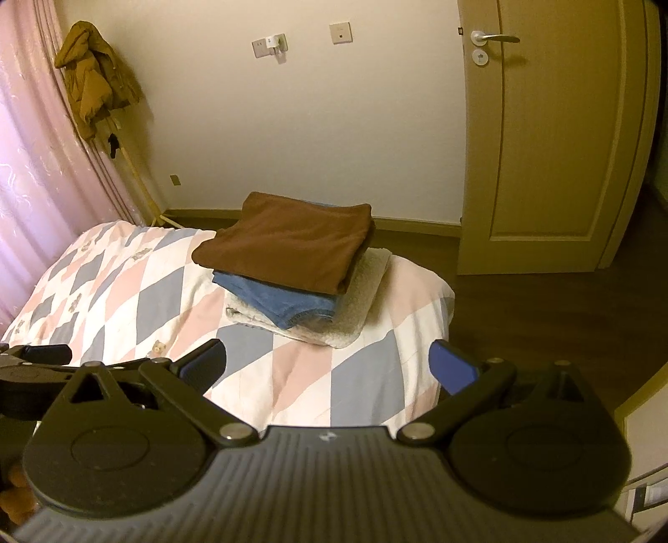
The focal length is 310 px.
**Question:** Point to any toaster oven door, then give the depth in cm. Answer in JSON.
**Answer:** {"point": null, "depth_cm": null}

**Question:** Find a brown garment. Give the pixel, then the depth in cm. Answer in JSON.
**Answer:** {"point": [288, 240], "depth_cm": 55.8}

